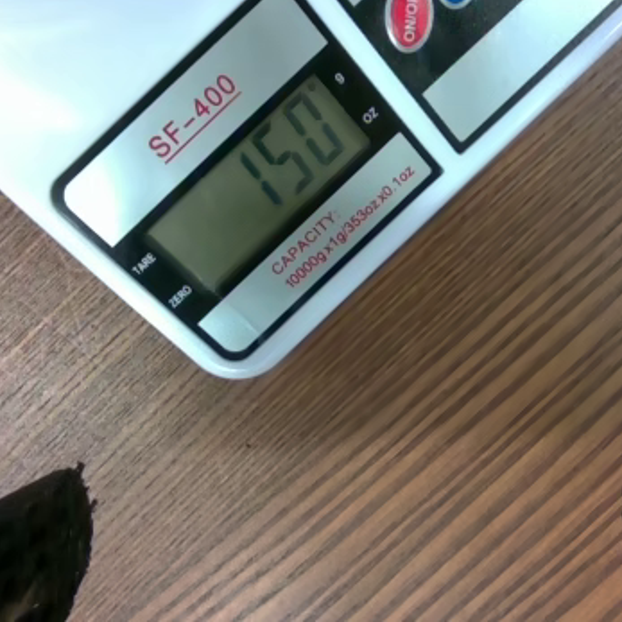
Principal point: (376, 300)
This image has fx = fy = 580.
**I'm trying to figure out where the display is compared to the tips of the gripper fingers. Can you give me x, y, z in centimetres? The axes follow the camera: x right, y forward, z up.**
(-2.1, 3.4, 6.2)

